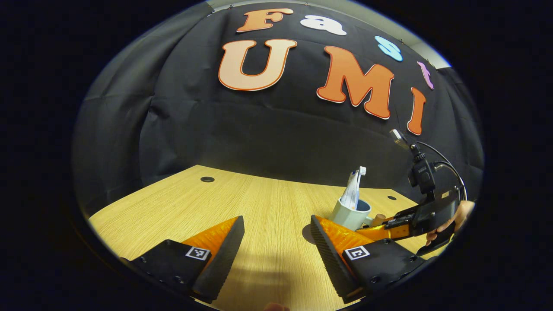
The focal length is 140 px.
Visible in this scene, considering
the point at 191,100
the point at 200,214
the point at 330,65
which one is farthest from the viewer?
the point at 191,100

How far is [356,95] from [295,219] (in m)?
0.547

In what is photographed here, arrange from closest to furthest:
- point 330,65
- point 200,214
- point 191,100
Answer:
point 200,214 → point 330,65 → point 191,100

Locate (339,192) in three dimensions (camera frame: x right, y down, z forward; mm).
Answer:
(260, 165, 503)

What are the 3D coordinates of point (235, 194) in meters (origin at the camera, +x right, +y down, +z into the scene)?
(-0.124, 0.126, 0.386)

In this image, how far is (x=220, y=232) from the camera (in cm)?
10.0

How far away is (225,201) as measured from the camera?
1.074ft

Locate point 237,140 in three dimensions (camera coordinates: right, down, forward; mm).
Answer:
(-157, -80, 536)

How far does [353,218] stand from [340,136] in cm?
38.3

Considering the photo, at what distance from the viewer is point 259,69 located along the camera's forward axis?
42.0cm

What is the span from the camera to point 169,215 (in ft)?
0.666

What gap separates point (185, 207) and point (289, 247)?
25.2 centimetres

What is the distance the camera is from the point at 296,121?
49.7cm

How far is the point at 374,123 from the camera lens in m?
0.468

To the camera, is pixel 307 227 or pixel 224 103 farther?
pixel 224 103

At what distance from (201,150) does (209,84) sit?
0.332 metres

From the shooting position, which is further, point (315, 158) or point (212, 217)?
point (315, 158)

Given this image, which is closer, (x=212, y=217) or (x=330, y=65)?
(x=212, y=217)

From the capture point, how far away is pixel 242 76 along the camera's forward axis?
43.3 centimetres

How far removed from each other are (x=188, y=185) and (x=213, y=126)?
0.293 m

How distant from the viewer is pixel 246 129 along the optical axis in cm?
51.9

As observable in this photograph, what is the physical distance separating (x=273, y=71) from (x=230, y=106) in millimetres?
229

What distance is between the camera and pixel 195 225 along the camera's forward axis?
206mm
